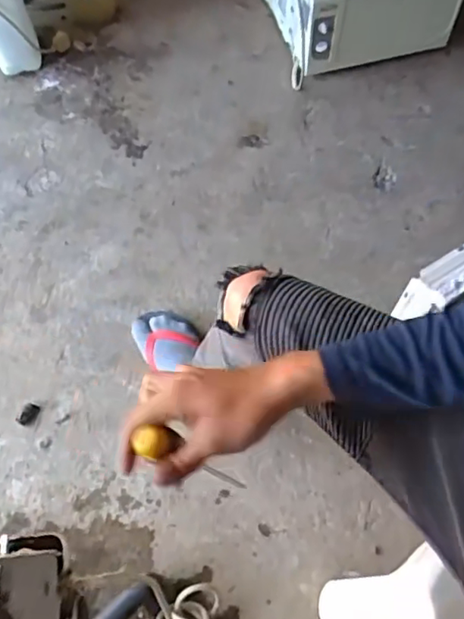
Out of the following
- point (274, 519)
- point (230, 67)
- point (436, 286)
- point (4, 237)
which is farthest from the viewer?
point (230, 67)

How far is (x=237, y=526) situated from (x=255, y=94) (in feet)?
3.25

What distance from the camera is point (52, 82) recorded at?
4.764 ft

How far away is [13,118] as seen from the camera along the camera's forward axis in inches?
54.43

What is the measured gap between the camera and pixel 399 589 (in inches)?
25.33

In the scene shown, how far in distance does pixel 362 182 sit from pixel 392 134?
14.7cm

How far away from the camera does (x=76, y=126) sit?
1382mm

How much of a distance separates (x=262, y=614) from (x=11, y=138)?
3.731 feet

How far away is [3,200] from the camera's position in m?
1.31

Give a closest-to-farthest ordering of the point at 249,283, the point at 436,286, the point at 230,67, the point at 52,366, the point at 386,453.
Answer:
the point at 386,453 → the point at 249,283 → the point at 436,286 → the point at 52,366 → the point at 230,67

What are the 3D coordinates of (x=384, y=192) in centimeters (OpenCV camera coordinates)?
(35.1, -26.9, 129.4)

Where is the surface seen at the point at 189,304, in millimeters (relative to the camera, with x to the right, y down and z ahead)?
(-88, -12, 1199)

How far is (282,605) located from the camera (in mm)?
973

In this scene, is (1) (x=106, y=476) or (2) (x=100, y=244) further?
(2) (x=100, y=244)

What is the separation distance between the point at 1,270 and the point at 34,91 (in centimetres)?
49.8

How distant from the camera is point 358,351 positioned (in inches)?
19.29

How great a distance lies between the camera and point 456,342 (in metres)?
0.46

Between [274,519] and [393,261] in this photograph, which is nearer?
[274,519]

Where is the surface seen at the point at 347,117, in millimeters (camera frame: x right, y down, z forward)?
(279, -464, 1357)

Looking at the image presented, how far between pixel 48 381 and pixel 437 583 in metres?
0.80

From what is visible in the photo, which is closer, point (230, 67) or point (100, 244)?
point (100, 244)

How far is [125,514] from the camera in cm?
103.7

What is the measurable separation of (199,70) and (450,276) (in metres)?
0.92
